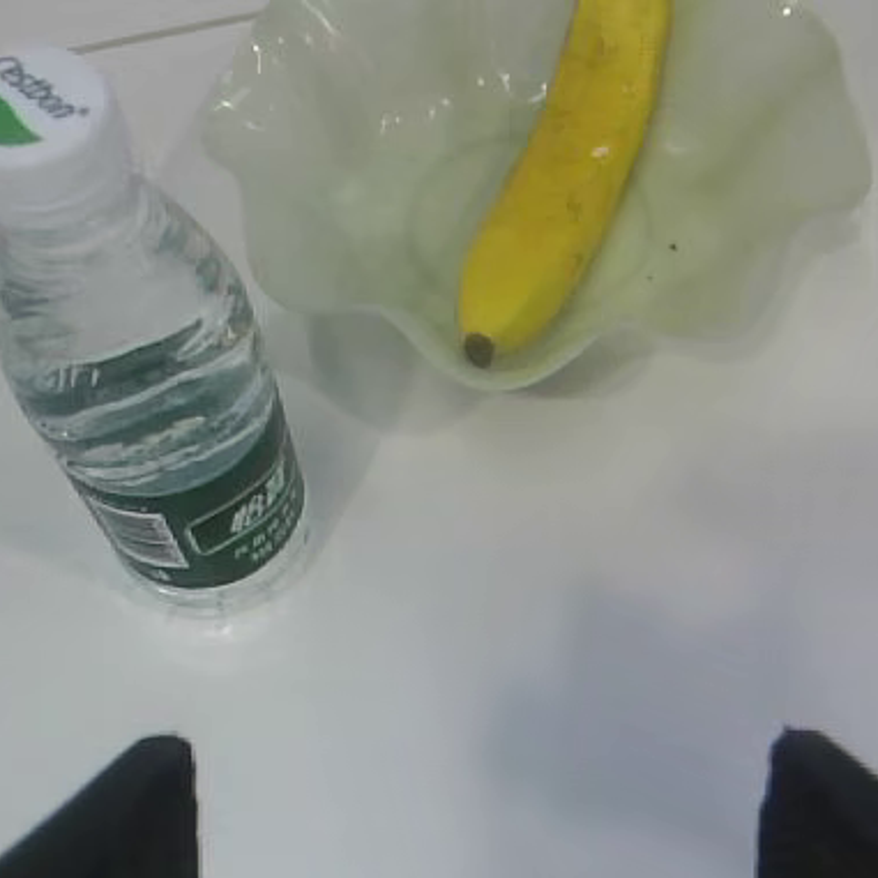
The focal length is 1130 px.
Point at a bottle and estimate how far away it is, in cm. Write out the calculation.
Location: (144, 392)
Edge pixels: (12, 394), (223, 253)
Size in the image = √((223 - 12)² + (394 - 253)²) = 254 px
True size ≈ 5.7 cm
Distance = focal length · true size / size in the image = 1130 · 5.7 / 254 = 25.4 cm
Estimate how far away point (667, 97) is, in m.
0.432
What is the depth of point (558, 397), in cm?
38.9
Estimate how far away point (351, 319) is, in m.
0.407
